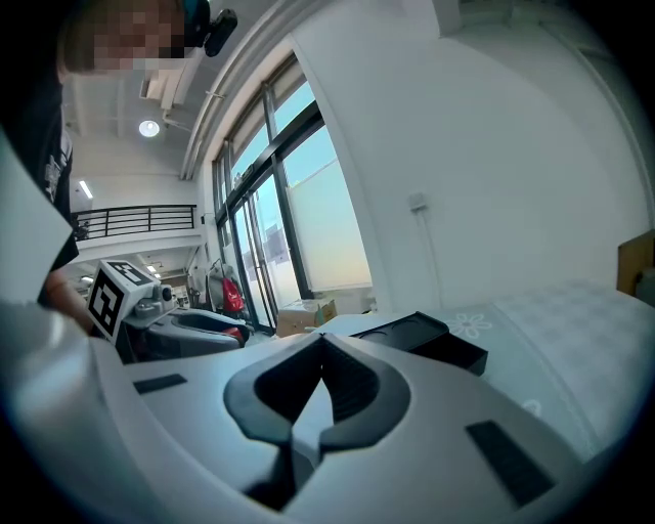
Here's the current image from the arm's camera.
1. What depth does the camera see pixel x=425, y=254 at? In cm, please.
I'd estimate 74.1 centimeters.
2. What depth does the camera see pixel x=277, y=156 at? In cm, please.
I'd estimate 167.0 centimeters.
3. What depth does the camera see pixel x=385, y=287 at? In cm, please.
I'd estimate 87.8 centimeters.
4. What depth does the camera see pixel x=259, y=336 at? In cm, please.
I'd estimate 244.2 centimeters.
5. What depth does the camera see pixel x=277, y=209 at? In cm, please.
I'd estimate 183.5 centimeters.
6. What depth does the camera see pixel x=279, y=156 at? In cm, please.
I'd estimate 168.2 centimeters.
